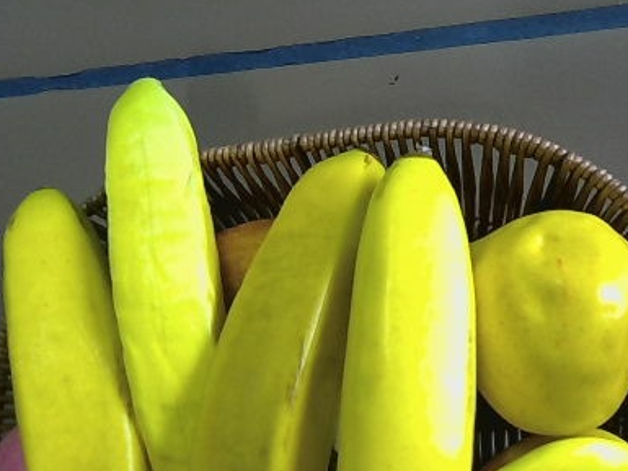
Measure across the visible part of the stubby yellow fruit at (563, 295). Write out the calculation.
Physical size: about 7.5 cm
Edges: (559, 210), (570, 435)
Apparent size = sqrt((570 - 559)^2 + (435 - 210)^2) = 225 px
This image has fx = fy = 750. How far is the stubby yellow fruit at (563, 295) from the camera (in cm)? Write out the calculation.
Distance = focal length * physical size / apparent size = 750 * 7.5 / 225 = 25.0 cm
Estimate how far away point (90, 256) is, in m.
0.284
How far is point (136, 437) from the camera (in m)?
0.252
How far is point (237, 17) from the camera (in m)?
0.369
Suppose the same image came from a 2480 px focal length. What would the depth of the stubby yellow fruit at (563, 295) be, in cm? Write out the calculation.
Distance = focal length * physical size / apparent size = 2480 * 7.5 / 225 = 82.7 cm
